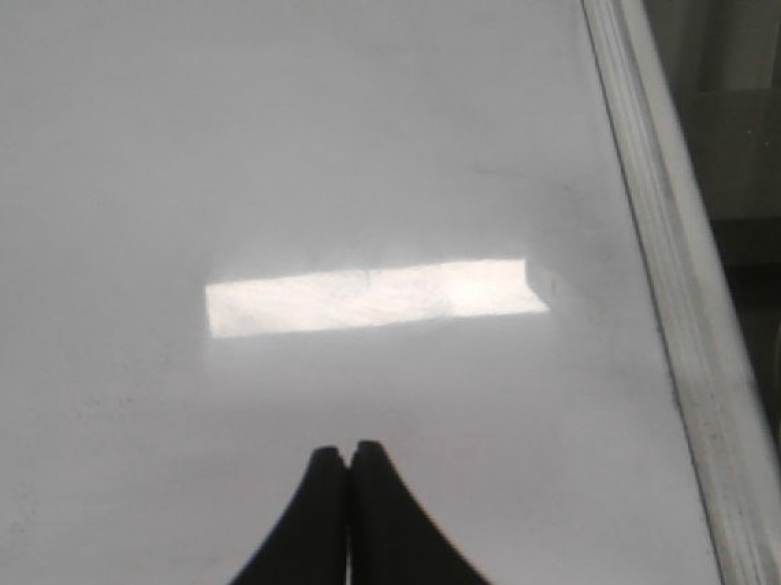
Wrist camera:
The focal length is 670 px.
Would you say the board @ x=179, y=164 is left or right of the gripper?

left

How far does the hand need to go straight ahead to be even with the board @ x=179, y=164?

0.135 metres

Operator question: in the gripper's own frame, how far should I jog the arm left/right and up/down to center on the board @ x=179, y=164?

left: 0.056 metres / up: 0.038 metres

